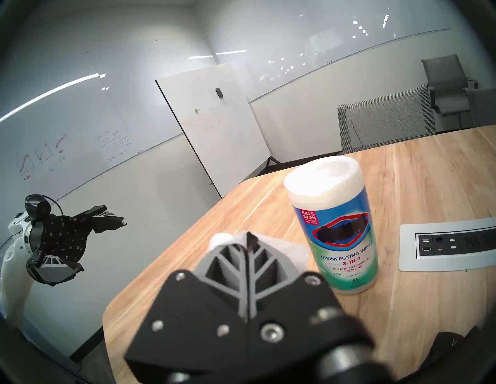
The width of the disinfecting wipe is 9.4 cm.
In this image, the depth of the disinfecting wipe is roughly 22.0 cm.
